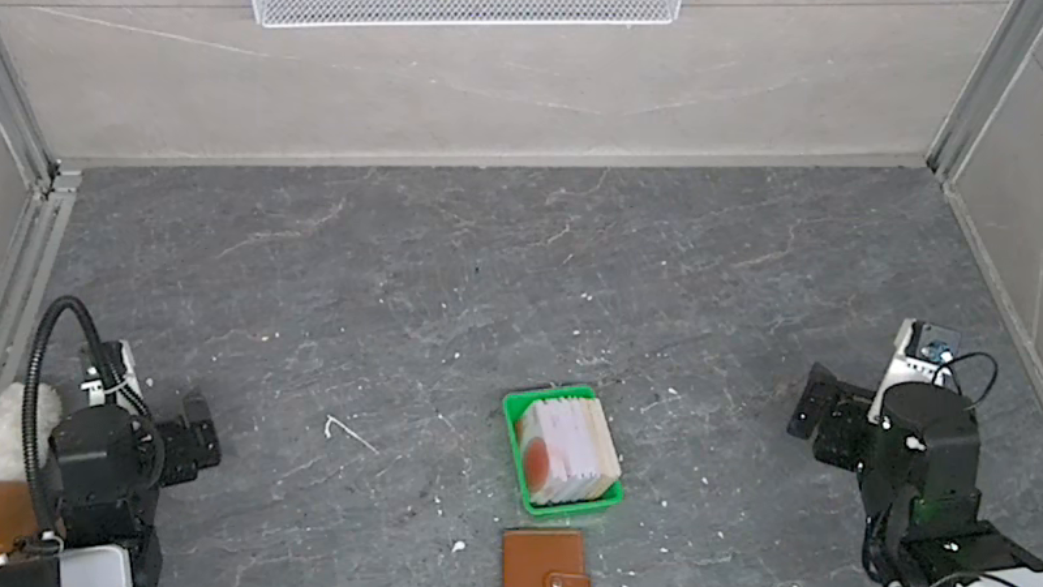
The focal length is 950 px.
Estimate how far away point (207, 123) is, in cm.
122.0
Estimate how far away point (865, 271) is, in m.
1.129
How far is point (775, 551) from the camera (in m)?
0.908
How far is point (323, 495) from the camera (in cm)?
94.5
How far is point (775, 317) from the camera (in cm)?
108.7
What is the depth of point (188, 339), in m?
1.069
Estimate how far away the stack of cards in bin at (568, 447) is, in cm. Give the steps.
Endpoints: (559, 398), (578, 496)
Actual size: about 9.7 cm
Apparent size = sqrt((578 - 559)^2 + (496 - 398)^2) = 100 px
Depth = focal length * actual size / apparent size = 950 * 9.7 / 100 = 92.2 cm
